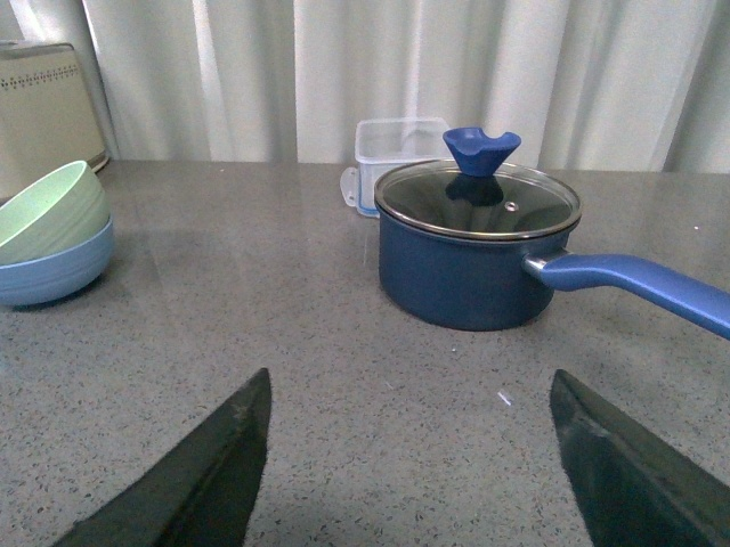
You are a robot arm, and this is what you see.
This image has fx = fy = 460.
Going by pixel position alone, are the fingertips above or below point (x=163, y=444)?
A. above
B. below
A
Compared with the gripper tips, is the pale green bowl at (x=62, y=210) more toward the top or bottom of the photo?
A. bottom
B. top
B
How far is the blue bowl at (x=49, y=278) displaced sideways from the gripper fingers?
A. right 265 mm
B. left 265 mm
B
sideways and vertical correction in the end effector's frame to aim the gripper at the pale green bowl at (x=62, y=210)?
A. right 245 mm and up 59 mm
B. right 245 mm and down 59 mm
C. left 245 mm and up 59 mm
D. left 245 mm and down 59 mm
D
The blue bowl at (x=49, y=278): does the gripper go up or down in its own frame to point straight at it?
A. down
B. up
A
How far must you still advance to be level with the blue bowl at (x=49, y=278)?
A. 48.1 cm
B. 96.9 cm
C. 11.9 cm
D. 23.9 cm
D
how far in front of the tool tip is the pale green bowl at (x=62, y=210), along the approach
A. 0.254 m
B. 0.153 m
A
